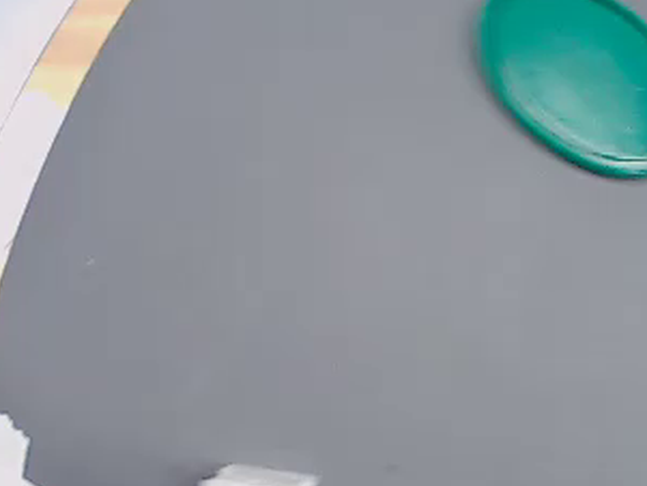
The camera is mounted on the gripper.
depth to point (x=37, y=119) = 19.6 cm
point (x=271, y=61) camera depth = 19.0 cm
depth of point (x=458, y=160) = 17.5 cm
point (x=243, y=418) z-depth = 16.2 cm
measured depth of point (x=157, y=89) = 19.2 cm
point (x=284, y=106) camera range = 18.5 cm
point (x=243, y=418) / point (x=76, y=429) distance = 5.4 cm
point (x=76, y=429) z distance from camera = 16.5 cm
